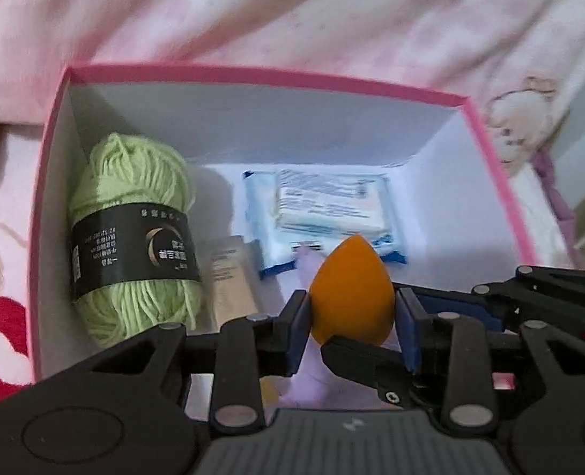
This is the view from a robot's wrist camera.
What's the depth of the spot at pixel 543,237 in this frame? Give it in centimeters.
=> 38.5 cm
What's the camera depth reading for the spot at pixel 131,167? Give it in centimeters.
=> 20.7 cm
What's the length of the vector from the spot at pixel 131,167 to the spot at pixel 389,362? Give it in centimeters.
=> 16.4 cm
